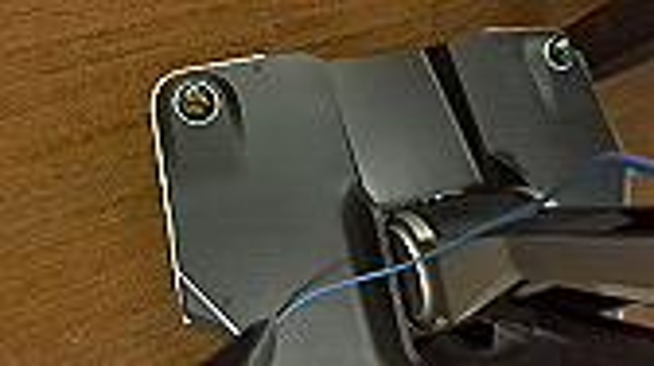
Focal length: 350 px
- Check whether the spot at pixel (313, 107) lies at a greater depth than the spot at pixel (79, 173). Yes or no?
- no
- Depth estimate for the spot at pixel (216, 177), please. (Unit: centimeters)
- approximately 41.9 cm
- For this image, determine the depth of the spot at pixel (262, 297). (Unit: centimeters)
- approximately 39.4 cm
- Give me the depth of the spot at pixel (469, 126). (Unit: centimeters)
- approximately 51.7 cm
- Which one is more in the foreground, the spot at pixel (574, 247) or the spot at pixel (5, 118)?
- the spot at pixel (574, 247)
